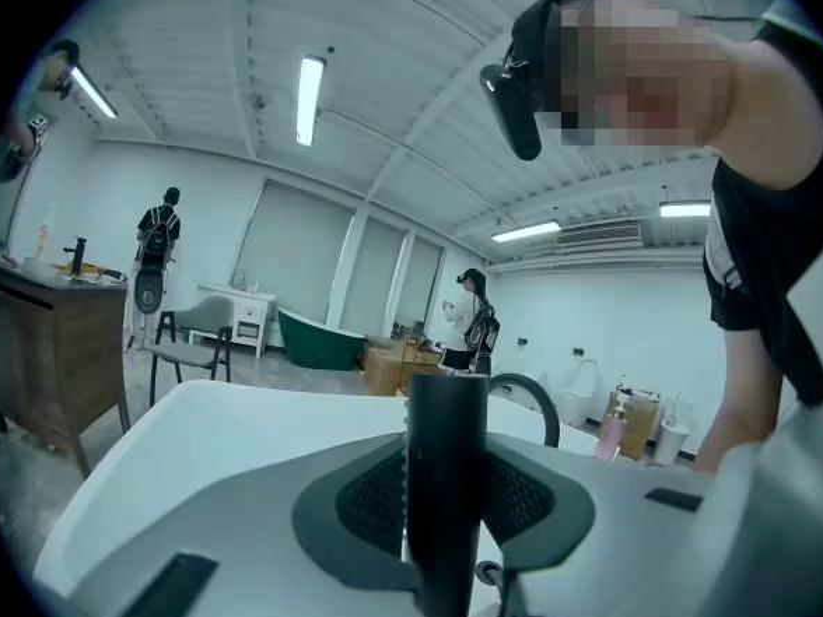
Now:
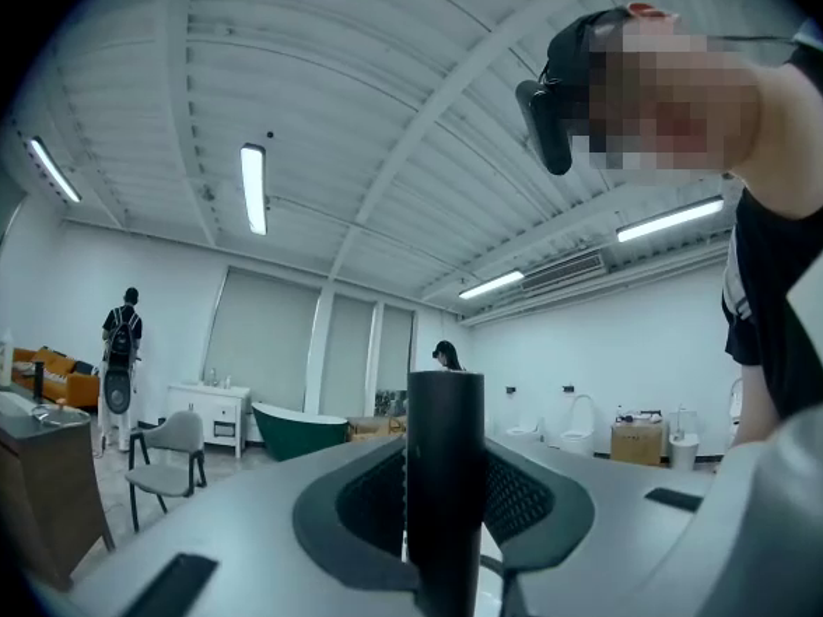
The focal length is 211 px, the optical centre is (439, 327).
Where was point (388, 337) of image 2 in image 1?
[414, 269]
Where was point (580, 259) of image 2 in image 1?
[619, 225]
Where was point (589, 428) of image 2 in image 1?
[589, 391]
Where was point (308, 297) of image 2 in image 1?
[341, 216]
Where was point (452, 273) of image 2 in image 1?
[490, 213]
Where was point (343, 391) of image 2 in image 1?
[364, 310]
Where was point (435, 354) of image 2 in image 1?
[462, 280]
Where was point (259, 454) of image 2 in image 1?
[278, 357]
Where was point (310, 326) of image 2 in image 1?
[339, 245]
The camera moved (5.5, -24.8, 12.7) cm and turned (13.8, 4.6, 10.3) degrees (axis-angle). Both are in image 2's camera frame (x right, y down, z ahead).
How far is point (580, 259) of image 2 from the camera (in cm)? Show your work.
In image 1: (619, 225)
Lens distortion: too large to triangulate
Depth ~ 252.3 cm
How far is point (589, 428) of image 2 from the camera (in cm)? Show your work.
In image 1: (589, 391)
Lens distortion: too large to triangulate
Depth ~ 254.1 cm
